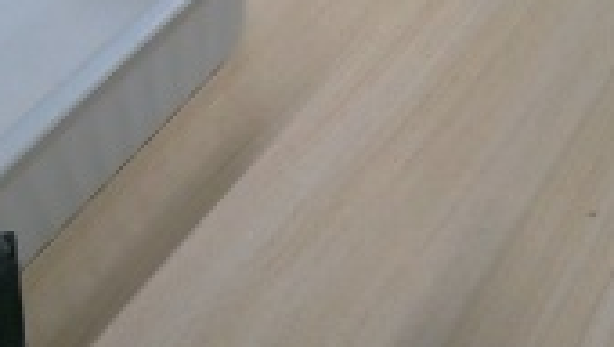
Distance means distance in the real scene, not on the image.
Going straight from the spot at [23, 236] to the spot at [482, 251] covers 0.090 m.
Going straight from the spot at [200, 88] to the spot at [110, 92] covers 0.041 m.
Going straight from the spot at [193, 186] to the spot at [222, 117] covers 0.019 m.
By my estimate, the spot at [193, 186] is 0.164 m from the camera.
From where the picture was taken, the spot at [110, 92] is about 0.138 m away.
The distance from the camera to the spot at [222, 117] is 0.174 m.
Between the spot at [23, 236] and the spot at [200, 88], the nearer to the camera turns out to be the spot at [23, 236].
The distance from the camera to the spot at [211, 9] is 0.154 m.
